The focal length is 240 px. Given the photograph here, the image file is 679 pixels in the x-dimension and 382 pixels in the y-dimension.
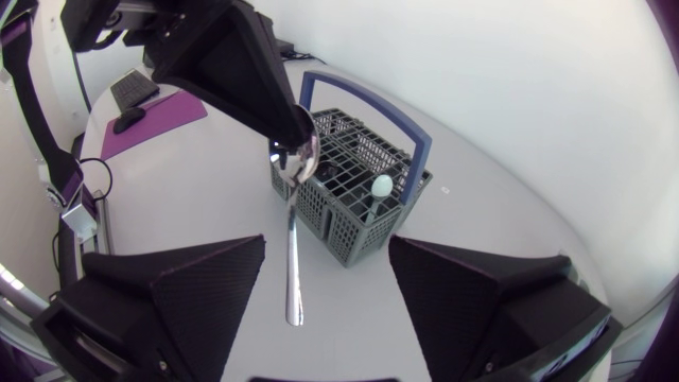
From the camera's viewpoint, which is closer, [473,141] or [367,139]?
[367,139]

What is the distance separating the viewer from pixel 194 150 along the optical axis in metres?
0.49

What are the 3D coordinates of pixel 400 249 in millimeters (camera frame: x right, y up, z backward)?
(29, -30, -95)

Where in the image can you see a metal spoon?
(294, 244)

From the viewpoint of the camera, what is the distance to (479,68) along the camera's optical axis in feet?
1.72

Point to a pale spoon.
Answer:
(379, 188)

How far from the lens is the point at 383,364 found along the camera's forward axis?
240 mm

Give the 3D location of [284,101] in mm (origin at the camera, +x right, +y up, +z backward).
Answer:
(-28, 48, -141)

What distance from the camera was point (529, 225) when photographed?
1.396 feet

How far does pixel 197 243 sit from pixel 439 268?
0.37 metres

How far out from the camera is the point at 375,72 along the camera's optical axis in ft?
2.62

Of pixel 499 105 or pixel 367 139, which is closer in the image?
pixel 367 139

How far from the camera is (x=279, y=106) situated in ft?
0.47

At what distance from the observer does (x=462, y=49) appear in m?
0.53

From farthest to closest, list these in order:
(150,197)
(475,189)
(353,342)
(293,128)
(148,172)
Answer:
1. (475,189)
2. (148,172)
3. (150,197)
4. (353,342)
5. (293,128)

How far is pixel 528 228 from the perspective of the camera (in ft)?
1.37

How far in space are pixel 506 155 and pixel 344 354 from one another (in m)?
0.66

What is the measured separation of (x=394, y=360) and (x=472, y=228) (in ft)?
0.97

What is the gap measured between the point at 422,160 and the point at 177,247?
0.38 m
